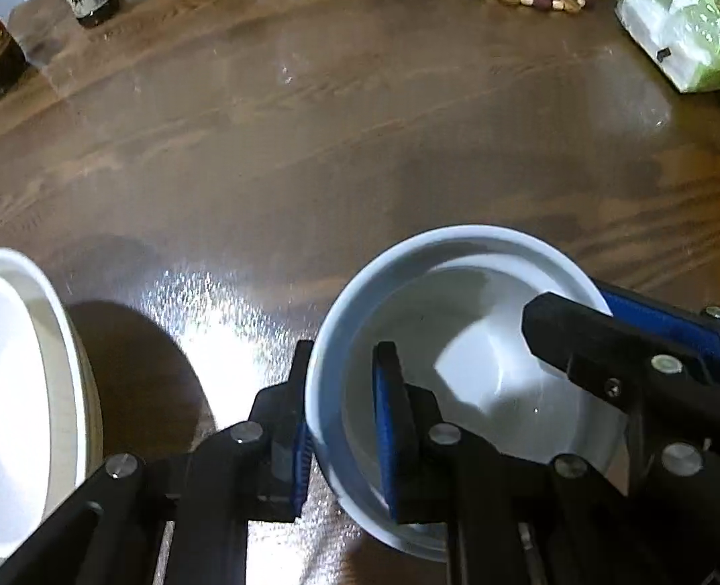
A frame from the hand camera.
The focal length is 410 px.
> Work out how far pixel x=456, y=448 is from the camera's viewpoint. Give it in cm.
Approximately 7.6 centimeters.
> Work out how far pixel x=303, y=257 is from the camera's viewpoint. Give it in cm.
Approximately 17.8 centimeters.
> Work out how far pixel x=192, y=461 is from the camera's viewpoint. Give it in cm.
Approximately 7.3 centimeters.
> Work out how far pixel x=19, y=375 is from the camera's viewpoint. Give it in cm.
Approximately 14.8 centimeters.
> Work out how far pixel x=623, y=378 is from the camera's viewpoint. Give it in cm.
Approximately 7.1 centimeters.
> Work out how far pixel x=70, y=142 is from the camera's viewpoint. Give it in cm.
Approximately 21.4 centimeters.
